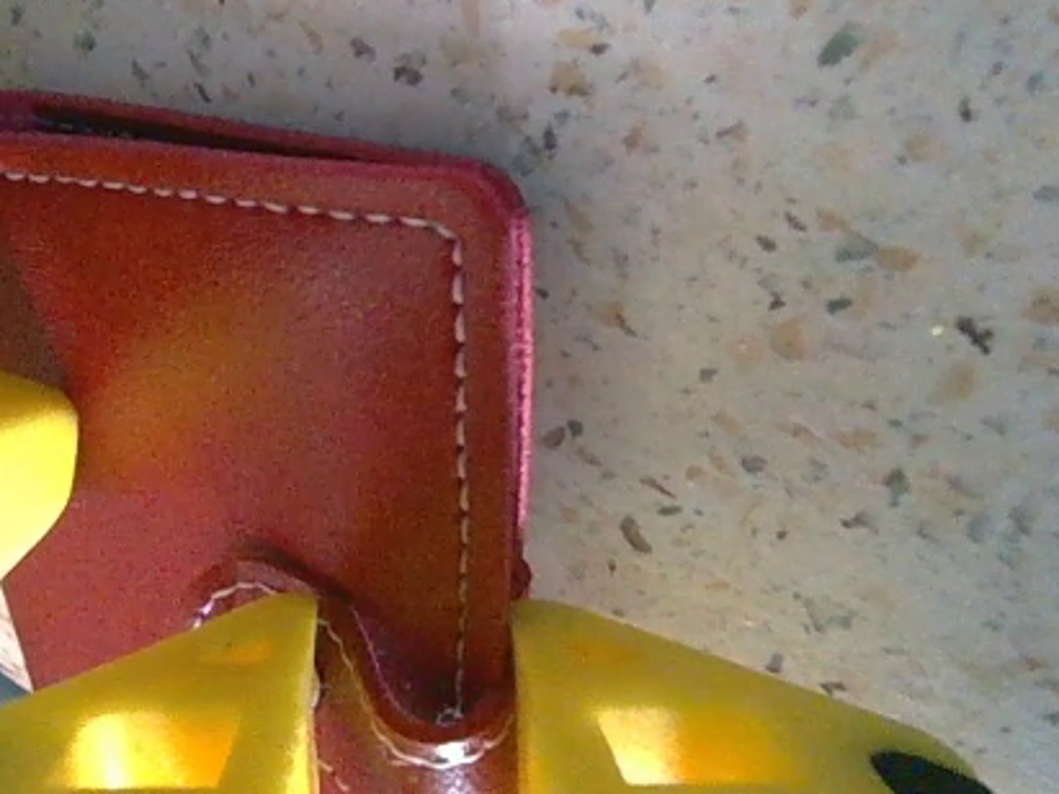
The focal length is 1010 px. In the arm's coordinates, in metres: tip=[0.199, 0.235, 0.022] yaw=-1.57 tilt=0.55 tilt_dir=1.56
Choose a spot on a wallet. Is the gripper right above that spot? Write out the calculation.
Wallet: pixel (279, 318)
Where the gripper would land: (415, 645)
Gap right in the picture ≈ -0.012 m
Gap up in the picture ≈ 0.032 m
Picture right, in the arm's axes = (cos(yaw), sin(yaw)) = (cos(-1.57), sin(-1.57)) = (0.001, -1.000)
Picture up, in the arm's axes = (-sin(yaw), cos(yaw)) = (1.000, 0.001)
Move = gap right × picture right + gap up × picture up = -0.012 × (0.001, -1.000) + 0.032 × (1.000, 0.001) = (0.032, 0.012) m
Goal = tip + move = (0.199, 0.235) + (0.032, 0.012) = (0.231, 0.247) m
Length of the move = √(0.032² + 0.012²) = 0.034 m
Lined up (within 0.02 m)? 0.034 ≥ 0.02, so no
